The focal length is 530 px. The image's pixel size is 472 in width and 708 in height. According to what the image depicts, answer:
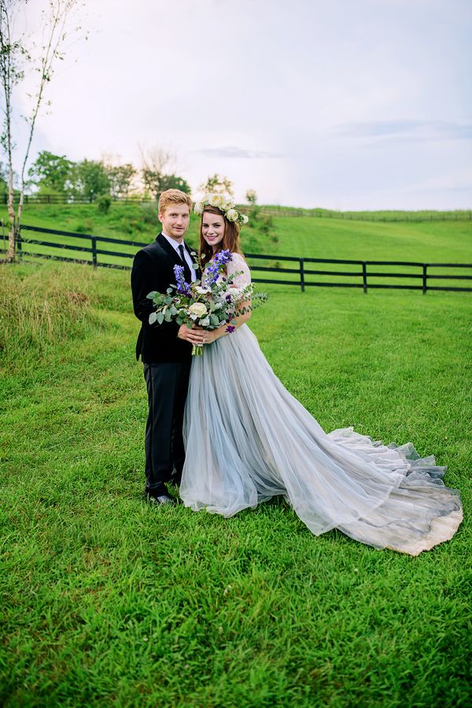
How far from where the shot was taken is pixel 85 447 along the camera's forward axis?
18.4 ft

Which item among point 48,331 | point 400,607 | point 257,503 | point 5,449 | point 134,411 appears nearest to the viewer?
point 400,607

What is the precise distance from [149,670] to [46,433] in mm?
3762

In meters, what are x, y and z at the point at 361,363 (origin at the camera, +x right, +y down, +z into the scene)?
(2.06, 0.15, 8.71)

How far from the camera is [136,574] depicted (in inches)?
132

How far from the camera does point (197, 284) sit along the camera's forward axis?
4.03 m

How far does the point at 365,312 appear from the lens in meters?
13.3

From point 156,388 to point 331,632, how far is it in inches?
86.2

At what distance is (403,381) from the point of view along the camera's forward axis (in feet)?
25.5

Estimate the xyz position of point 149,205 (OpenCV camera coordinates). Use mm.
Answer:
(-5391, -9221, 32906)

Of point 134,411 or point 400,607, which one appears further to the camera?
point 134,411

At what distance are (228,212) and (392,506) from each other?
2.65m

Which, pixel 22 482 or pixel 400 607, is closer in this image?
pixel 400 607

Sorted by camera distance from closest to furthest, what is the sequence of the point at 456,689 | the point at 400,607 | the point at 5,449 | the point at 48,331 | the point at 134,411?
the point at 456,689 < the point at 400,607 < the point at 5,449 < the point at 134,411 < the point at 48,331

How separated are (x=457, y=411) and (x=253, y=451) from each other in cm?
338

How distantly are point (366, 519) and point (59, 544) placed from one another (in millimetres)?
2252

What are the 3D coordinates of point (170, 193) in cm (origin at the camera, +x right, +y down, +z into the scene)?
(-50, -122, 402)

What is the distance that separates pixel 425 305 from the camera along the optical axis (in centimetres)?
1466

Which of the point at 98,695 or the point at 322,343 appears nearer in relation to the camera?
the point at 98,695

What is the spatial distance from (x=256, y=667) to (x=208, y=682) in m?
0.25

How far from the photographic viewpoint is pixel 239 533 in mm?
3795

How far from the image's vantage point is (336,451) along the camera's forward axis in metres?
4.46

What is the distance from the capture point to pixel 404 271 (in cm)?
2827
